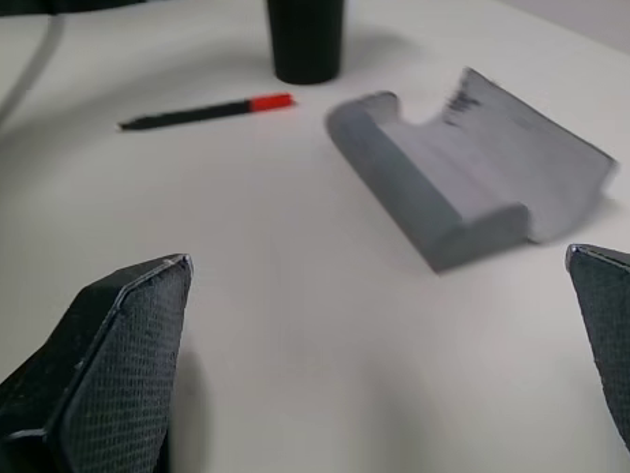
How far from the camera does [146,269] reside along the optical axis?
0.290 ft

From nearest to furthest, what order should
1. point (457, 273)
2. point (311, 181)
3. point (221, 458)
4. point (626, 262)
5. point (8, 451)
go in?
point (8, 451) < point (626, 262) < point (221, 458) < point (457, 273) < point (311, 181)

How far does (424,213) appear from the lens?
0.914ft

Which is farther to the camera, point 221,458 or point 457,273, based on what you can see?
point 457,273

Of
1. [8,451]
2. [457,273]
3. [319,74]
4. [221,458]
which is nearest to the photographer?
[8,451]

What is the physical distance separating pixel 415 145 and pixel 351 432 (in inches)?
8.69

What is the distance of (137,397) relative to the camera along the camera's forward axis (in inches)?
2.86

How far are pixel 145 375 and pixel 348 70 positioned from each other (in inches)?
17.47

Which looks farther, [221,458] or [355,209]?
[355,209]

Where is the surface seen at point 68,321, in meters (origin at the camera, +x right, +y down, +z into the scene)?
(-0.032, 0.011, 0.069)

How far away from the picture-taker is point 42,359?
64 millimetres

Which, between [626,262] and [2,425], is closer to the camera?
[2,425]

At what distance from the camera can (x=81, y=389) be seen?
61 millimetres

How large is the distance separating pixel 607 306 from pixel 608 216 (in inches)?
9.27

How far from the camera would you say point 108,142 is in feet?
1.27

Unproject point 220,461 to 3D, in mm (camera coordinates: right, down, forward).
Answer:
(-34, 81, 193)

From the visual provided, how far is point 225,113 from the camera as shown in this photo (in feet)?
1.36

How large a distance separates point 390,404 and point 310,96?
0.980ft

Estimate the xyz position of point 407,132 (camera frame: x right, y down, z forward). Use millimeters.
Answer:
(65, -73, 379)

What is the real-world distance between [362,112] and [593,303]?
287 millimetres

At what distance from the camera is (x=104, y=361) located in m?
0.07

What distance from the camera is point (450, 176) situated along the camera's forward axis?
33.2 cm

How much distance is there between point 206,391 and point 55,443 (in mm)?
166
